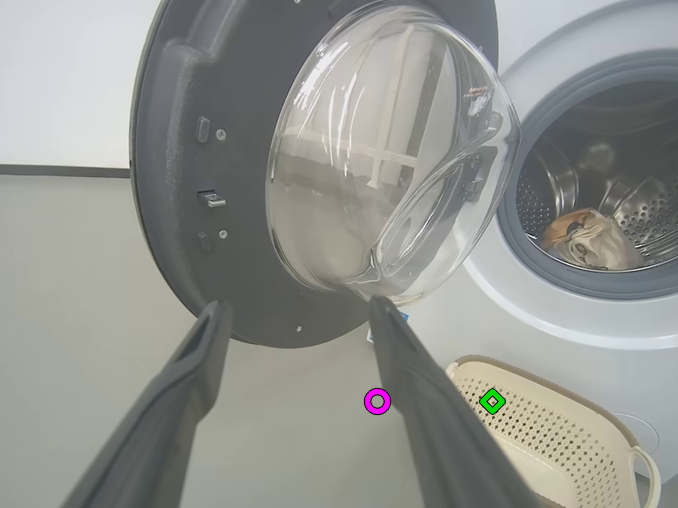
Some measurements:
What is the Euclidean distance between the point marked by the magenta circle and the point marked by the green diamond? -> 0.201 meters
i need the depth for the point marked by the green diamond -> 0.639 meters
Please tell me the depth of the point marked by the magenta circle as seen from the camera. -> 0.658 meters
